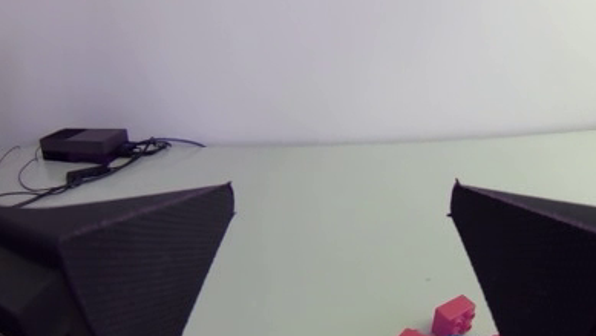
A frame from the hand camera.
Prompt: the spot at pixel (385, 244) vs the spot at pixel (270, 149), which is further away
Response: The spot at pixel (270, 149).

Prompt: Tell me the distance from the camera to the spot at pixel (140, 180). Report lengths in cm. A rough figure will do.
Response: 65 cm.

Prompt: Estimate the camera's range to the spot at pixel (380, 264). Report lengths in cm. A rough figure will do.
Response: 39 cm.

